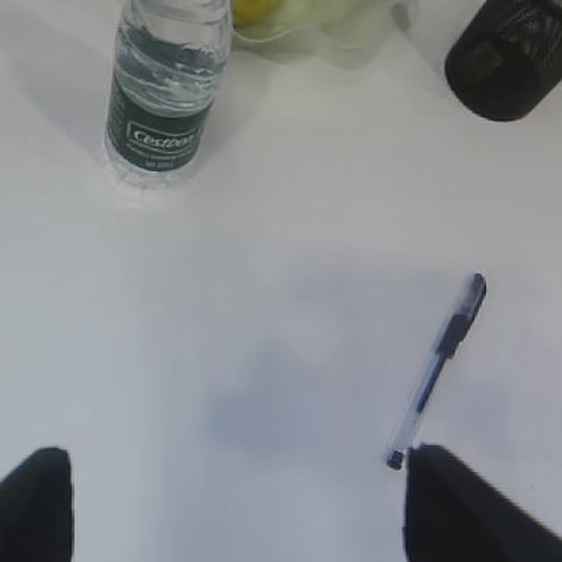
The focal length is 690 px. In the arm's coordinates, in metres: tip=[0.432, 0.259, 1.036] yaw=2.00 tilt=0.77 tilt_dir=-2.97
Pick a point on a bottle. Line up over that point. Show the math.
Bottle: at (173, 42)
Going straight down, the gripper lands at: (108, 550)
Error right in the image: about 0.004 m
Error up in the image: about 0.227 m
Image right, in the arm's axes = (cos(yaw), sin(yaw)) = (cos(2.00), sin(2.00)) = (-0.416, 0.909)
Image up, in the arm's axes = (-sin(yaw), cos(yaw)) = (-0.909, -0.416)
Move = error right * image right + error up * image up = 0.004 * (-0.416, 0.909) + 0.227 * (-0.909, -0.416) = (-0.208, -0.091) m
Target = tip + move = (0.432, 0.259) + (-0.208, -0.091) = (0.224, 0.168) m
Distance to move = sqrt((-0.208)^2 + (-0.091)^2) = 0.227 m
Lined up already (within 0.02 m)? 0.227 >= 0.02, so no
